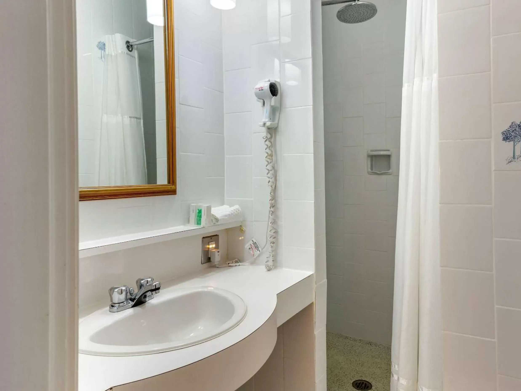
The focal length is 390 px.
Between the two, the wall-mounted hair dryer and the white oval sink basin, which is the larger?
the white oval sink basin
Please give distance of the wall-mounted hair dryer at (269, 102) from the white oval sink basin at (162, 322). No need to be exact.
approximately 0.9m
How far from the camera would you say the wall-mounted hair dryer is? No need to be exact.
approximately 1.6m
Does the wall-mounted hair dryer stretch wider than 0.06m? Return a boolean.
true
Estimate the distance from the camera to the white oval sink basin. No need to be exact.
approximately 1.2m
